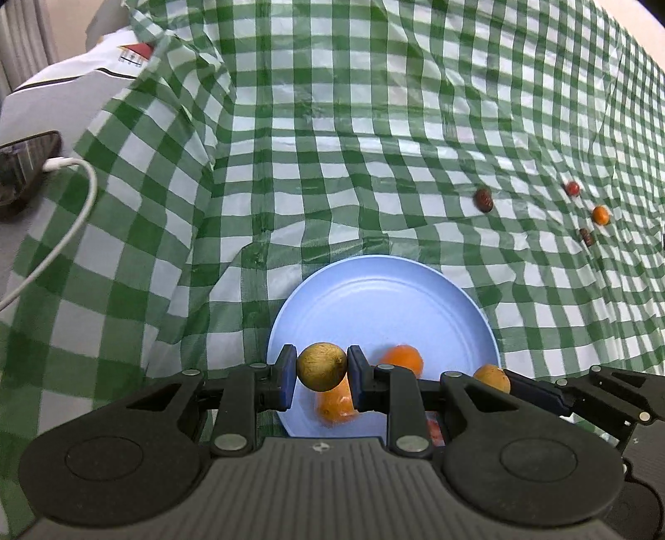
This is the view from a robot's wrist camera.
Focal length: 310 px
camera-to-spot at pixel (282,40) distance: 0.37 m.
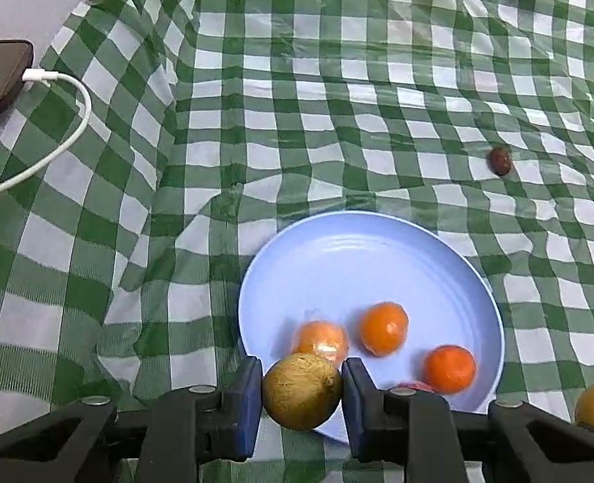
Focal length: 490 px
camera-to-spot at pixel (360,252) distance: 0.40 m.
